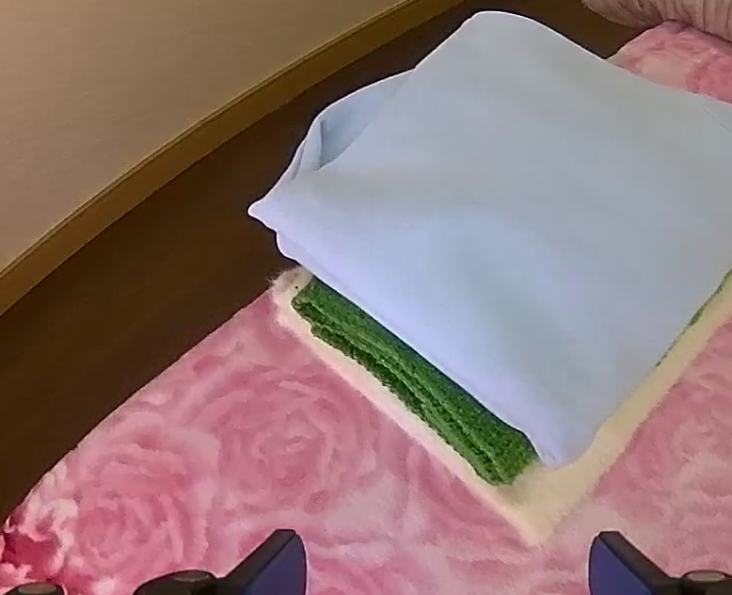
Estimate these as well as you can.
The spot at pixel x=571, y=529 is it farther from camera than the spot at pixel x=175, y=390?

no

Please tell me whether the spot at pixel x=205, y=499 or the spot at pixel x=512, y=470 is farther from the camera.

spot at pixel x=205, y=499

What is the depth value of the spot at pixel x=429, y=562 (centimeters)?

40.5

